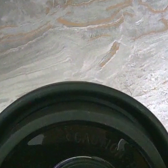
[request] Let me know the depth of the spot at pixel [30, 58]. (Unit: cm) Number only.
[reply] 19.3
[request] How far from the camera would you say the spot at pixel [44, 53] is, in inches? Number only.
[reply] 7.6
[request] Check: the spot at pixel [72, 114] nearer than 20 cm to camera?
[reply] Yes.
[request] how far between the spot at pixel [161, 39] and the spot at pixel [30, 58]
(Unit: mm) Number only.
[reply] 108
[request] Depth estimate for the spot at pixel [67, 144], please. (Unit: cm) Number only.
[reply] 8.6
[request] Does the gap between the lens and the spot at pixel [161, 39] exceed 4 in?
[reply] Yes.
